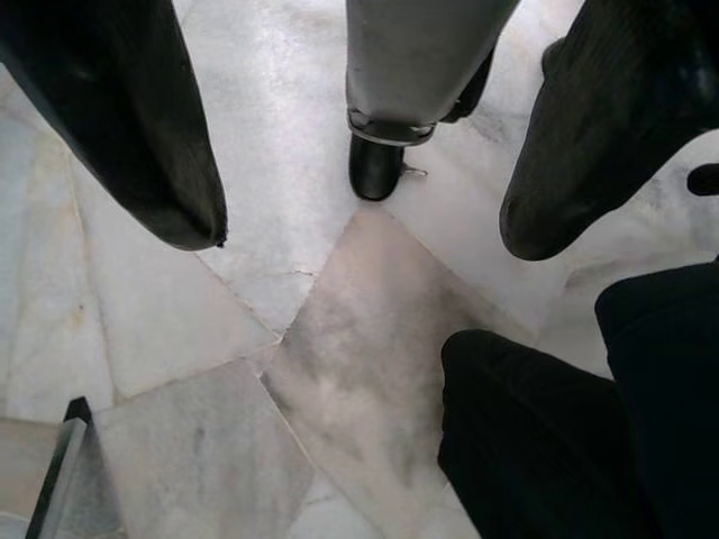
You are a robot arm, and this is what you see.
Input: From the camera's point of view, is the surface at (x=223, y=43) more than 100 cm away?
A: No B: Yes
Output: A: No
Input: Say the depth of the surface at (x=82, y=417).
A: 61.5 cm B: 104.7 cm C: 178.2 cm
Output: A: 61.5 cm
Input: distance camera the surface at (x=327, y=89)
A: 60.7 cm B: 117.5 cm C: 16.2 cm D: 31.4 cm
Output: A: 60.7 cm
Input: i need the depth for the surface at (x=238, y=300)
A: 93.2 cm B: 61.9 cm
Output: B: 61.9 cm
Input: What's the distance from my viewpoint to the surface at (x=103, y=422)?
A: 94.8 cm B: 26.4 cm C: 40.4 cm D: 61.9 cm
Output: D: 61.9 cm
Input: What's the z-distance of the surface at (x=321, y=209) from the camera?
A: 34.9 cm B: 19.8 cm C: 61.6 cm
Output: C: 61.6 cm
